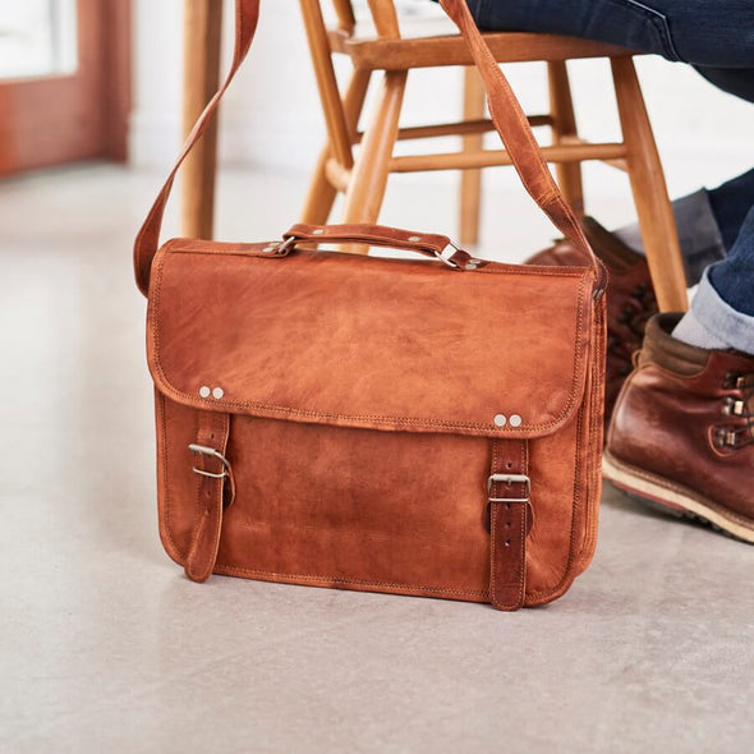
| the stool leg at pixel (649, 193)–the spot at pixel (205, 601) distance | 77cm |
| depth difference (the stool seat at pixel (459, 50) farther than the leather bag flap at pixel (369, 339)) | 32cm |
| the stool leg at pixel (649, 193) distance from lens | 227cm |
